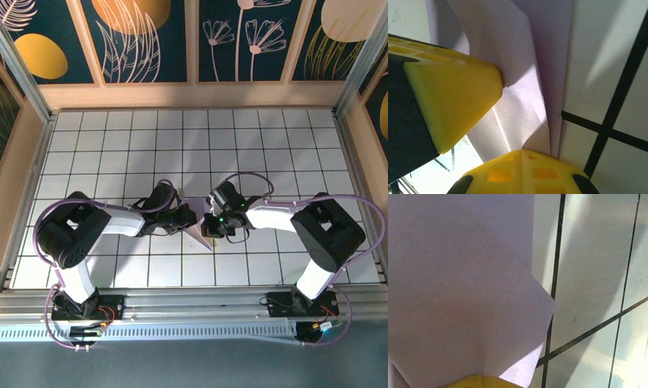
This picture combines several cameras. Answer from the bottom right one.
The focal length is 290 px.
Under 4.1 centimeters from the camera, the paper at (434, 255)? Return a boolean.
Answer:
false
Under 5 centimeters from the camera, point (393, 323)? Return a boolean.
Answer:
false
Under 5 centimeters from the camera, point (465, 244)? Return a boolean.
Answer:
false
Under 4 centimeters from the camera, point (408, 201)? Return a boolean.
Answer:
false
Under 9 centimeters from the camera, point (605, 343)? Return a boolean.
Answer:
false
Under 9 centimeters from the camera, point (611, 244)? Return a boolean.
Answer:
false
